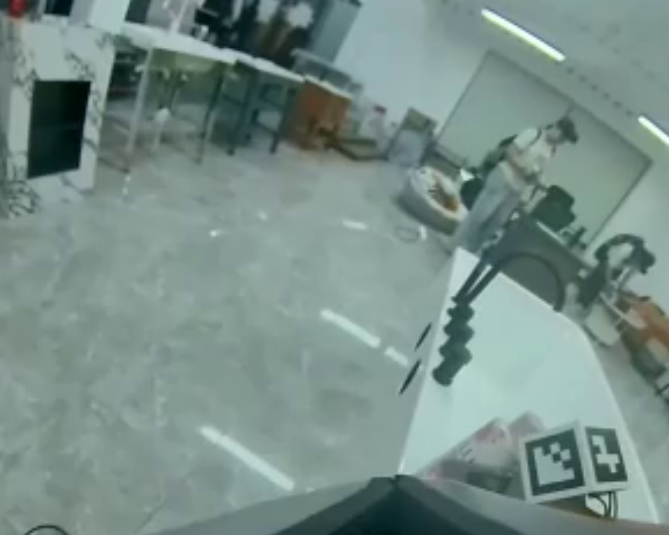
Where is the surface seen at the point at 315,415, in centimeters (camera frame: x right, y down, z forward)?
(-7.3, 51.9, 116.7)

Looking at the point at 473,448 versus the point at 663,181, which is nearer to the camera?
the point at 473,448

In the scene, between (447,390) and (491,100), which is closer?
(447,390)

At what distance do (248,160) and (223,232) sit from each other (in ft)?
4.375

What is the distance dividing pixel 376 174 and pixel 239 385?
12.713 feet

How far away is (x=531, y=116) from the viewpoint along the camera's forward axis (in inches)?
169.27

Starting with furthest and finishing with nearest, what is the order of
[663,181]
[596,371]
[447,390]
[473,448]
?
1. [663,181]
2. [596,371]
3. [447,390]
4. [473,448]

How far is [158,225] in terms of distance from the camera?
67.84 inches

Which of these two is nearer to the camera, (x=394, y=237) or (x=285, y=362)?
(x=285, y=362)

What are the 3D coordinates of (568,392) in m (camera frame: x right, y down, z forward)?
(0.911, 0.480, 1.131)

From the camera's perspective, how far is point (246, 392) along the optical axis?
3.738ft

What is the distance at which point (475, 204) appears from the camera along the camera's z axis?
309.1cm

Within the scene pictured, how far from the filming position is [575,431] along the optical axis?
0.244 metres

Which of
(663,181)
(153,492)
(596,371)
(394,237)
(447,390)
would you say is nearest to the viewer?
(447,390)

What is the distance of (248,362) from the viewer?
1.249m

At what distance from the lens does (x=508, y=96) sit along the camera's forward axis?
171.46 inches

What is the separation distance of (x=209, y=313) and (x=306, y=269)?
0.682m

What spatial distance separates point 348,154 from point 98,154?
3269 mm

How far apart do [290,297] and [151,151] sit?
1656mm

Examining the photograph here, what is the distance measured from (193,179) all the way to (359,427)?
6.304 ft

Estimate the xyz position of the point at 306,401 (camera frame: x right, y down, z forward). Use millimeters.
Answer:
(-107, 480, 1202)

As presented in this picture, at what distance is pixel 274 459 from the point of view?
967mm

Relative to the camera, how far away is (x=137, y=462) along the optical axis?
0.804 metres
